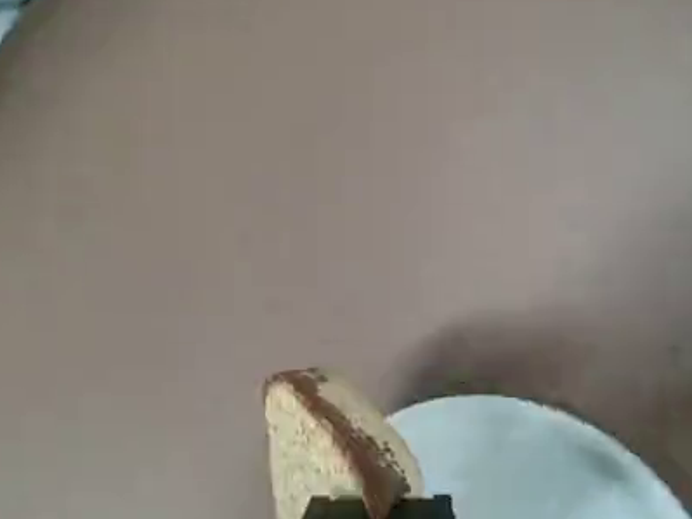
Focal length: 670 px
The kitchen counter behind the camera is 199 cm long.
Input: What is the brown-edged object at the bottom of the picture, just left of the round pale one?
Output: A piece of bread
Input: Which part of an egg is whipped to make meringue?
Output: The egg white
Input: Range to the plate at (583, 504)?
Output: The plate at (583, 504) sits about 258mm away.
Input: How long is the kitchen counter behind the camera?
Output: The kitchen counter is 199 cm long.
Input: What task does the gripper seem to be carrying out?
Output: Moving a piece of bread
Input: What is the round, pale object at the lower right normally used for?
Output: It is normally used for holding or serving food.
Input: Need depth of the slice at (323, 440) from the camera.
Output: 157mm from the camera.
